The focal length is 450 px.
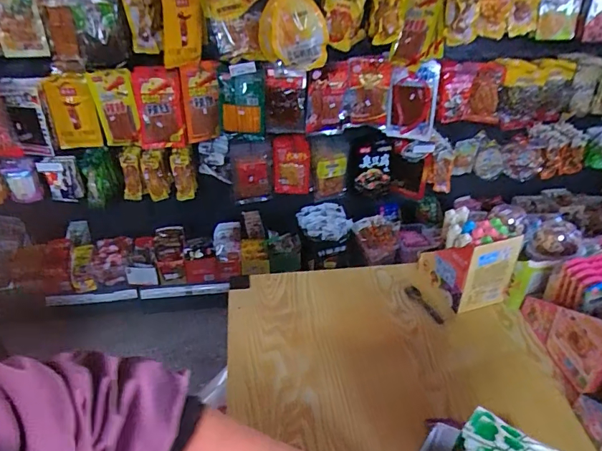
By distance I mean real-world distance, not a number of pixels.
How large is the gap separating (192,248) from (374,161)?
2.774 feet

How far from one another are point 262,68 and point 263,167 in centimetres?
40.8

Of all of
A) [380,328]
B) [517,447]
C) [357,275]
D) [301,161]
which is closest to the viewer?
[517,447]

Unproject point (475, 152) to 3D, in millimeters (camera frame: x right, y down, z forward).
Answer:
(745, -311, 1926)

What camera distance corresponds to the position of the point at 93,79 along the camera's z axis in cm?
161.6

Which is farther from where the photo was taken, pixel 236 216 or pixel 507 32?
pixel 236 216

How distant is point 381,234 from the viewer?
2.05m

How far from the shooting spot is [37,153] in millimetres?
1707

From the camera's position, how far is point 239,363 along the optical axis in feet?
2.58

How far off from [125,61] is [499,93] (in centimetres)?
143.6

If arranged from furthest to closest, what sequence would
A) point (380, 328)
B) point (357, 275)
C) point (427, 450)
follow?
1. point (357, 275)
2. point (380, 328)
3. point (427, 450)

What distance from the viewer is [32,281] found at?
1841 mm

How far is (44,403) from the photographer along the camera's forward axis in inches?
11.18

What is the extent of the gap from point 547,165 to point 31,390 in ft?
7.16

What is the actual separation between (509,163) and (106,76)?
1652mm

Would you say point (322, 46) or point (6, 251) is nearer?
point (322, 46)

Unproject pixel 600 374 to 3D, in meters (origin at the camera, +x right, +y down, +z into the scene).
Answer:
(0.425, 0.212, 0.639)

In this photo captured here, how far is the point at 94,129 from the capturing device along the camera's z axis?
5.695ft

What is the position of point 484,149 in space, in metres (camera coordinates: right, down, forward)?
(0.782, -0.325, 1.920)

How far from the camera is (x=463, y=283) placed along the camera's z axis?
79.8cm

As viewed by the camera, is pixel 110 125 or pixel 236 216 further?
pixel 236 216

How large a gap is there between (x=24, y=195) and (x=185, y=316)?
82.6cm

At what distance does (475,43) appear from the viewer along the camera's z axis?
5.529 ft
